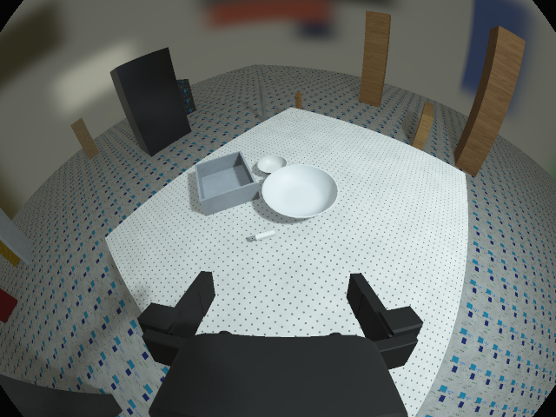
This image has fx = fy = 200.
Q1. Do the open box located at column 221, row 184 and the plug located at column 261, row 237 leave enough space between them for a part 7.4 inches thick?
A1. No.

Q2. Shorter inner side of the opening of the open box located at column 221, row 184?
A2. 4.7 inches.

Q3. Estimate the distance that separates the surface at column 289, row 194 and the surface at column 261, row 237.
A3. 5.3 inches.

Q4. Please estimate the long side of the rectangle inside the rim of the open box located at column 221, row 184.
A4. 5.4 inches.

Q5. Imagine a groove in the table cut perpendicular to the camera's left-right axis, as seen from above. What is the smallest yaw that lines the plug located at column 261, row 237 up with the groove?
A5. 76°.

